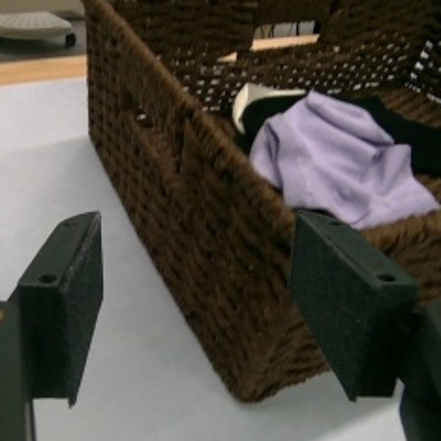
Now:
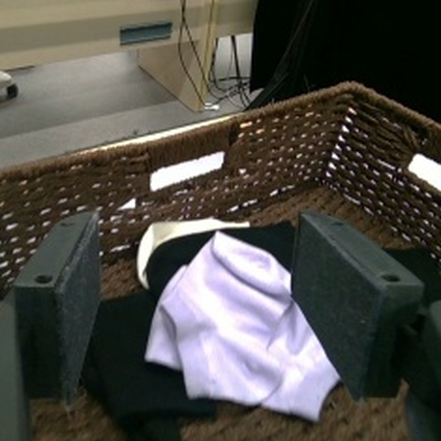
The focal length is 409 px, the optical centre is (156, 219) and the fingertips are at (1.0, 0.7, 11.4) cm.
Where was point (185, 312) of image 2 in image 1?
[288, 133]
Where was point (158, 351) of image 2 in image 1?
[259, 168]
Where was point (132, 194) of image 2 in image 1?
[235, 45]
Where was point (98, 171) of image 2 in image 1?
[212, 11]
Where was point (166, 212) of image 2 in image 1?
[261, 74]
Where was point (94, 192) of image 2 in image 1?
[204, 34]
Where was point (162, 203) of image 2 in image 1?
[260, 63]
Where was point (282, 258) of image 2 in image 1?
[376, 115]
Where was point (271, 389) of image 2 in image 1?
[359, 216]
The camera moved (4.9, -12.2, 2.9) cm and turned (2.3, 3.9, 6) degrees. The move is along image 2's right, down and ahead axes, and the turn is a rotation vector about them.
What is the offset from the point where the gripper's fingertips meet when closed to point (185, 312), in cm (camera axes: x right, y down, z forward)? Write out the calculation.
In image 1: (288, 133)
Lens distortion: small
Without the rotation = (288, 133) rotated by (-2.3, -3.9, -6) degrees = (248, 140)
Shift in y = 140 - 312 = -172 px
Pixels from centre = 140 - 219 = -79 px
Depth = (focal length * move down - pixels from centre * move ahead) / shift = (409 * (-12.2) - (-79) * 2.9) / (-172) = (-4989.8 - (-229.1)) / (-172) = -4760.7 / (-172) = 27.7 cm
Right of the camera = (x - centre x) * depth / focal length = (185 - 156) * 27.7 / 409 = 2.0 cm
Down from the camera = (y - centre y) * depth / focal length = (312 - 219) * 27.7 / 409 = 6.3 cm
From the fingertips = (right, down, depth) - fingertips = (2.0, 6.3, 27.7) - (1.0, 0.7, 11.4) = (1.0, 5.6, 16.3) cm
Would the fingertips close on that exact spot? no
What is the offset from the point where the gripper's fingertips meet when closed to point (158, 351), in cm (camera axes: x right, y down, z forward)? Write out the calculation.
In image 1: (259, 168)
Lens distortion: small
Without the rotation = (259, 168) rotated by (-2.3, -3.9, -6) degrees = (225, 176)
Shift in y = 176 - 351 = -175 px
Pixels from centre = 176 - 219 = -43 px
Depth = (focal length * move down - pixels from centre * move ahead) / shift = (409 * (-12.2) - (-43) * 2.9) / (-175) = (-4989.8 - (-124.7)) / (-175) = -4865.1 / (-175) = 27.8 cm
Right of the camera = (x - centre x) * depth / focal length = (158 - 156) * 27.8 / 409 = 0.1 cm
Down from the camera = (y - centre y) * depth / focal length = (351 - 219) * 27.8 / 409 = 9.0 cm
From the fingertips = (right, down, depth) - fingertips = (0.1, 9.0, 27.8) - (1.0, 0.7, 11.4) = (-0.9, 8.3, 16.4) cm
Would the fingertips close on that exact spot? no
